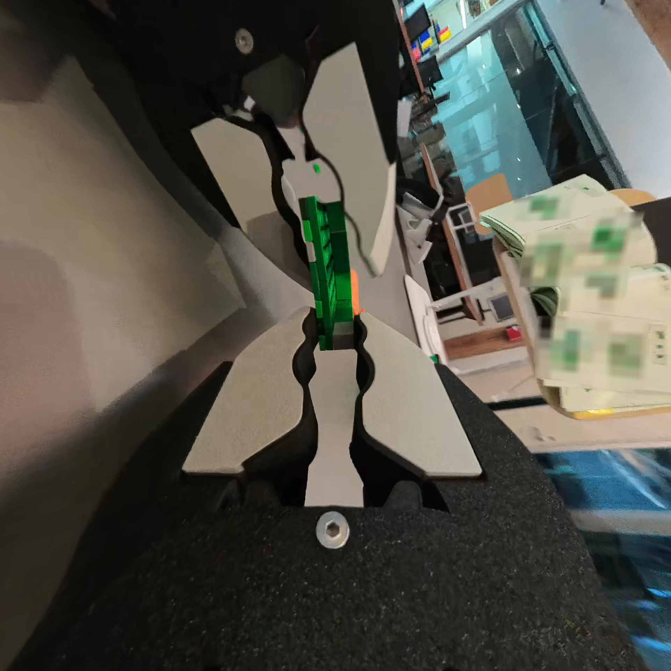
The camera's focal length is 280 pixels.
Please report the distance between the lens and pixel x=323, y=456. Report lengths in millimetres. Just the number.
186
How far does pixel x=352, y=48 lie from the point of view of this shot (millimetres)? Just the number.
95
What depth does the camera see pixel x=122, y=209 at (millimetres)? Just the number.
119
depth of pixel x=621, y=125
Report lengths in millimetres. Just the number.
3160
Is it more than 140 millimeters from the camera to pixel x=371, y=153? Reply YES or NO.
NO
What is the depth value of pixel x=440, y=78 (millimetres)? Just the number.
2967
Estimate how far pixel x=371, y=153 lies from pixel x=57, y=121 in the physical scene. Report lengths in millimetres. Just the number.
121
